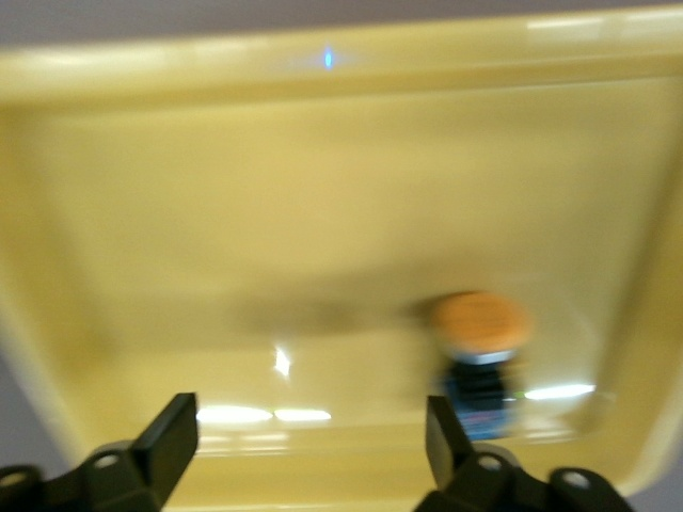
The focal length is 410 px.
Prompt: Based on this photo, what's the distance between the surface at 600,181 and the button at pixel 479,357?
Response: 9.7 centimetres

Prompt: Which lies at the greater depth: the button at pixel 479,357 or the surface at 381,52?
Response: The button at pixel 479,357

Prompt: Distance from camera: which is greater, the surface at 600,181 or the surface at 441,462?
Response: The surface at 600,181

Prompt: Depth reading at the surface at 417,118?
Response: 17.1 centimetres

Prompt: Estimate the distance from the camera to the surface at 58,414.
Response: 20.4 centimetres

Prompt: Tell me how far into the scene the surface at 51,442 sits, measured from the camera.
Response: 26.2 centimetres

